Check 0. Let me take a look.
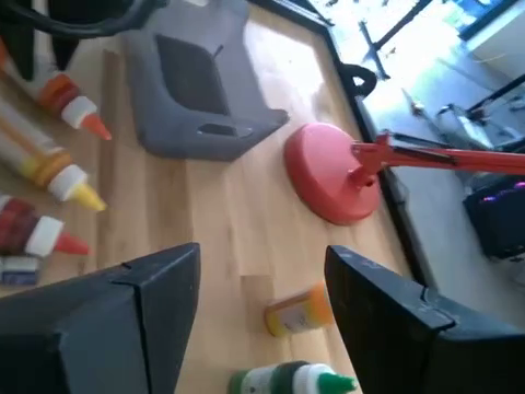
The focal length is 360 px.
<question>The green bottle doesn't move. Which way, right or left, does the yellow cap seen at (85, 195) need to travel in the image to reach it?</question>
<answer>Right.</answer>
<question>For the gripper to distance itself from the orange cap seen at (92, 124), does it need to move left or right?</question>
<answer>Right.</answer>
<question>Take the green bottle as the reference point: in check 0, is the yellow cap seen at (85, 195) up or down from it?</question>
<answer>Up.</answer>
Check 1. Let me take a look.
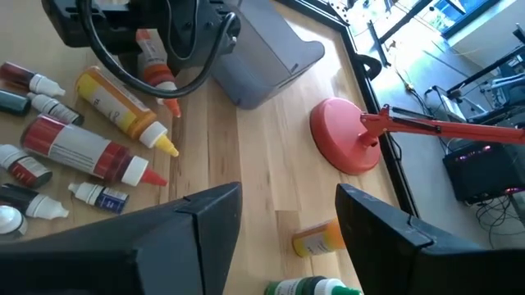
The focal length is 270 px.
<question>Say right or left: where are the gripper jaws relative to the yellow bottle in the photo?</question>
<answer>Right.</answer>
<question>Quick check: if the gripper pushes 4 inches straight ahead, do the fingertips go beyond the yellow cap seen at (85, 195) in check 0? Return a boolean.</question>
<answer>False</answer>
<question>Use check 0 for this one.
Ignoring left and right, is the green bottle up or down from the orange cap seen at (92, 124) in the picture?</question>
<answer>Down.</answer>
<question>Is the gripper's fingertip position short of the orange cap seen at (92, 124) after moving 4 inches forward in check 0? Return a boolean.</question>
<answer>True</answer>
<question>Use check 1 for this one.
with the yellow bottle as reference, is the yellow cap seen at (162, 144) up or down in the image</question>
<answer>Down.</answer>
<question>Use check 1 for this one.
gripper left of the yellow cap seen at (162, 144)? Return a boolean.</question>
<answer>False</answer>
